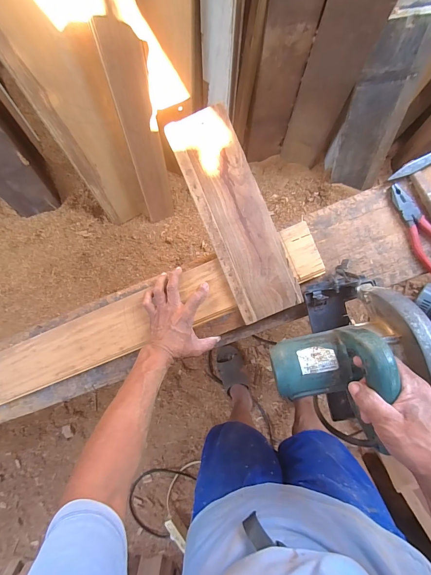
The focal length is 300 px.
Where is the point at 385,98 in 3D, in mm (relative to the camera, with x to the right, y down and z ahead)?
(408, -455, 710)

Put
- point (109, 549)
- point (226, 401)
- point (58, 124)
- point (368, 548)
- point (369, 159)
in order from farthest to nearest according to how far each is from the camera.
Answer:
point (226, 401) → point (369, 159) → point (58, 124) → point (368, 548) → point (109, 549)

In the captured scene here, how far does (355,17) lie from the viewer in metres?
0.546

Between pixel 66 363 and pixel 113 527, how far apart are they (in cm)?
36.8

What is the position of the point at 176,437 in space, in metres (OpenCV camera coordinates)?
(-0.162, 0.629, 1.237)

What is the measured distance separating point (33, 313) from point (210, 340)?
662mm

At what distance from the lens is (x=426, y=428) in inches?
12.26

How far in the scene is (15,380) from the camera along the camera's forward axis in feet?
2.000

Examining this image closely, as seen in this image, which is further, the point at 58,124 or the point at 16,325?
the point at 16,325

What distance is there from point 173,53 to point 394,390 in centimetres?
70.8

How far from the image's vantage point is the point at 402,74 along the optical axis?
2.154 feet

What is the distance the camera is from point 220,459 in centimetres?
65.5

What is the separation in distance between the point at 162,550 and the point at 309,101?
171.1cm

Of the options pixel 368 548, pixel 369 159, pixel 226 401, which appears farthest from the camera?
pixel 226 401

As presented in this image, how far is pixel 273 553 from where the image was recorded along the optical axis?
35.1 cm

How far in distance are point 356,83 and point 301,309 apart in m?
0.553

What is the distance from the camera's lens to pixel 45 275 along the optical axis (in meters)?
0.943

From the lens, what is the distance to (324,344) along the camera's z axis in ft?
1.422

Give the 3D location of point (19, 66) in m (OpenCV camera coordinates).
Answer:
(-0.359, -0.404, 0.540)

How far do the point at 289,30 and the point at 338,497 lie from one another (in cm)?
91.3

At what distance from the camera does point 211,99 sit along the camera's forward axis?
0.718m

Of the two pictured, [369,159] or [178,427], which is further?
[178,427]
